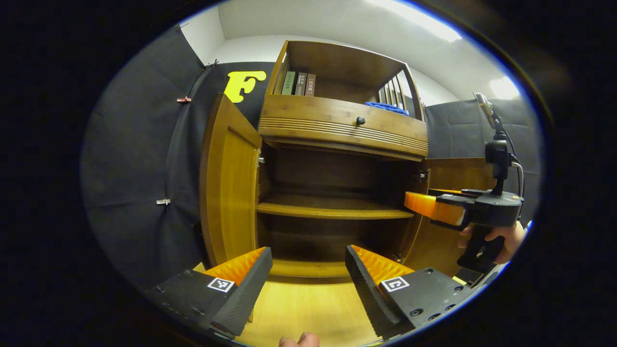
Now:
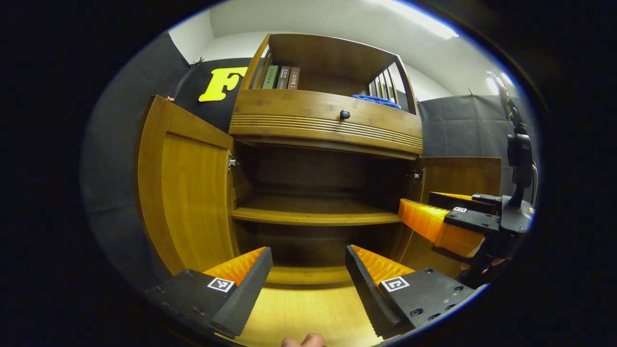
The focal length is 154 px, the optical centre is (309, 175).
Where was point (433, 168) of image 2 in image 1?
[437, 169]
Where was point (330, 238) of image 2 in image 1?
[341, 235]
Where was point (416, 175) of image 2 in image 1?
[422, 175]
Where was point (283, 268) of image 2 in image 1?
[297, 262]
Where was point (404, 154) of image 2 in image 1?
[411, 156]
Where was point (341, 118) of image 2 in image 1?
[357, 124]
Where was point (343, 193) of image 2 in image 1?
[355, 193]
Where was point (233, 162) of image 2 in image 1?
[261, 160]
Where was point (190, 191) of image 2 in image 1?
[234, 181]
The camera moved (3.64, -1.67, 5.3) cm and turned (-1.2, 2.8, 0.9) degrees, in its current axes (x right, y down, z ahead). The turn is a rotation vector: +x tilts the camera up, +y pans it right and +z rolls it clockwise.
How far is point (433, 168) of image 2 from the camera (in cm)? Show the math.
In image 1: (437, 169)
Lens distortion: too large to triangulate
Depth by eye ≈ 30.8 cm
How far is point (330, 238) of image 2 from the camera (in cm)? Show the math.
In image 1: (341, 235)
Lens distortion: too large to triangulate
Depth by eye ≈ 78.5 cm
